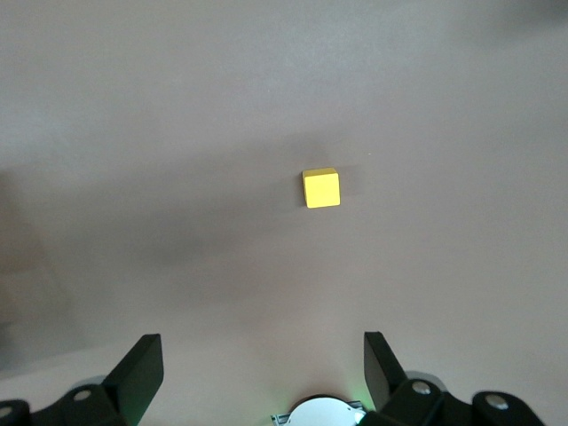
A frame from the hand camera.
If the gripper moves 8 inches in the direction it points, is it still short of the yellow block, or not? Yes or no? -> yes
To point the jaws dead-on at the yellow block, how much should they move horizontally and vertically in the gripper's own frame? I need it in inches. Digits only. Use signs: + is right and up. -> +2.6, +2.2
